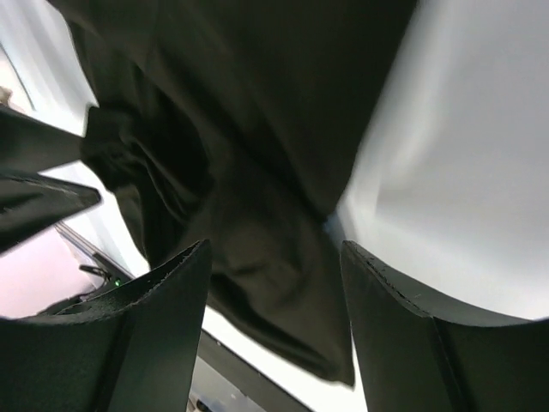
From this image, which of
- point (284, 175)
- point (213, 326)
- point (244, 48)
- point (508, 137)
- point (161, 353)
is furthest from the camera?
point (213, 326)

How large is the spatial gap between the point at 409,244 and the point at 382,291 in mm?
83

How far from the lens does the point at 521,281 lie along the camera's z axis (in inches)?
5.42

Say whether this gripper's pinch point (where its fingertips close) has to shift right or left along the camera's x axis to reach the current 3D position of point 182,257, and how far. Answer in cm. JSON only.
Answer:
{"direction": "left", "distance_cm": 3.3}

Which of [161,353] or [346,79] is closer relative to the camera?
[161,353]

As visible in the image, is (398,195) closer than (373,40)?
No

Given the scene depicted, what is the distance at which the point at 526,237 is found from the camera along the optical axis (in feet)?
0.414

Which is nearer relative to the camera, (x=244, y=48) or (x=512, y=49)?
(x=512, y=49)

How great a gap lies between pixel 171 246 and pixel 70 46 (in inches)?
6.99

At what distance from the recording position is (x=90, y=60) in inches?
9.02

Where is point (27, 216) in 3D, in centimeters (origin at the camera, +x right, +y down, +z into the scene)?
(-16.4, 0.5, 21.7)

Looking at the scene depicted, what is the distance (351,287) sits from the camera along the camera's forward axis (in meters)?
0.126

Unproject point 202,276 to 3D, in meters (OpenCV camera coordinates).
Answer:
(-0.029, 0.026, 0.129)

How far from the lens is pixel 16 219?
0.215m

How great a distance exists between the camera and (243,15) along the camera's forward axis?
13.1 cm

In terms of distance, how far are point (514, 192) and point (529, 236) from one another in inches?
0.77

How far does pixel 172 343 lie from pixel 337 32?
115mm

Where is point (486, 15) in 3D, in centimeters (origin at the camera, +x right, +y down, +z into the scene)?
(6.2, -5.7, 9.8)

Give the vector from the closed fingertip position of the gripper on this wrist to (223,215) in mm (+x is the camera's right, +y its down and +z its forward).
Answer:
(-27, -13, 24)

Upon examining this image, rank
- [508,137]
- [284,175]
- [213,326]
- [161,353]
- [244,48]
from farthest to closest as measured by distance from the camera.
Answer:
[213,326] > [284,175] > [244,48] > [508,137] > [161,353]

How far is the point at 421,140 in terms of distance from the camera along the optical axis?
130 mm

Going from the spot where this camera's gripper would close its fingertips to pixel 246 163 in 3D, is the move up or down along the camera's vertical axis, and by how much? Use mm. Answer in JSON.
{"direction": "up", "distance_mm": 40}

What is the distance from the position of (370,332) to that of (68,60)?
1.009 feet

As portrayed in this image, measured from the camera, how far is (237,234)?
0.178 m

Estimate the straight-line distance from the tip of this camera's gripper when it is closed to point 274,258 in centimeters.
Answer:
3.6

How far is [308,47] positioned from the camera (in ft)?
0.416

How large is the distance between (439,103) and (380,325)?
0.265ft
